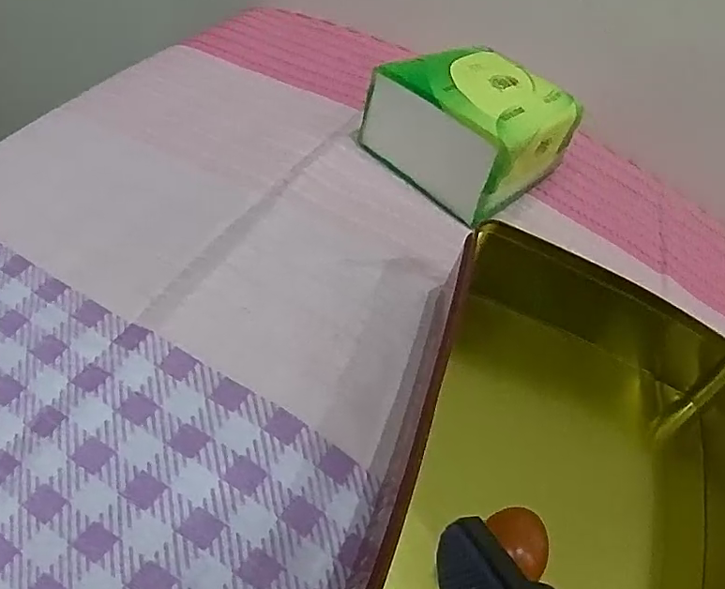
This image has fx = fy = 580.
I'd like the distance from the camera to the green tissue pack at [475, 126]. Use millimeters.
308 mm
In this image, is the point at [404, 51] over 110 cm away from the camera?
no
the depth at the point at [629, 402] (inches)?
11.0 in
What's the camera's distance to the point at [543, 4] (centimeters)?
43.0 cm
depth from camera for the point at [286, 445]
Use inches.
8.4 in
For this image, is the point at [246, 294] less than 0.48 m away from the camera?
yes
